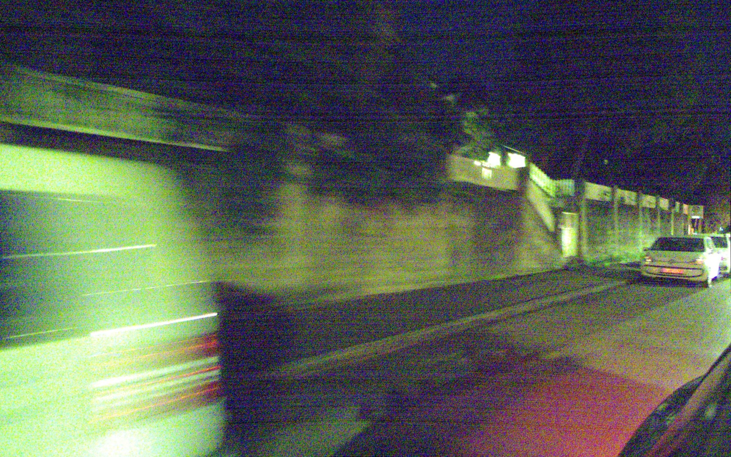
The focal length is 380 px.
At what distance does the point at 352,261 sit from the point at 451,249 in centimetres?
306

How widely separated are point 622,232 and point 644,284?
7683mm

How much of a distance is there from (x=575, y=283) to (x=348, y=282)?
635 cm

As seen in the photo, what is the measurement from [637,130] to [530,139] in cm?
827

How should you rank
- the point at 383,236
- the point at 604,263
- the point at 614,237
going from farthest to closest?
the point at 614,237 > the point at 604,263 > the point at 383,236

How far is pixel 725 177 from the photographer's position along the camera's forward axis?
1302 inches

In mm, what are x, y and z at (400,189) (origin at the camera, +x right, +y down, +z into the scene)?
(803, -670, 7537)

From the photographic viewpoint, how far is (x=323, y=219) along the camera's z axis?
6834mm

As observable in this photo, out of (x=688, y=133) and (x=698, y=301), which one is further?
(x=688, y=133)

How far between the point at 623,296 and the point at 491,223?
132 inches

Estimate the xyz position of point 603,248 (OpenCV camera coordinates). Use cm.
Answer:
(1010, 99, 1570)

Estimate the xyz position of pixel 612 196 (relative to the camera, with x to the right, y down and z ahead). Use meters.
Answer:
(11.33, -1.21, 16.98)

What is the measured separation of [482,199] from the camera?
10078 mm

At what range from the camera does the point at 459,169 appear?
31.7 ft

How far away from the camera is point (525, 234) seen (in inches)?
454

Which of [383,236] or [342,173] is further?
[383,236]

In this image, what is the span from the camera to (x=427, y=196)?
8569 millimetres

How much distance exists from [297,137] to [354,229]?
6.48ft

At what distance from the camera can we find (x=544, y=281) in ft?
32.3

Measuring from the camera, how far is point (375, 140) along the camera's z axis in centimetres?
728

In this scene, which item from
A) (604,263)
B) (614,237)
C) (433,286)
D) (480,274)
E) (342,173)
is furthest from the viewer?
(614,237)

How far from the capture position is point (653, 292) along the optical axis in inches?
363

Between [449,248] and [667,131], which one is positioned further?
[667,131]
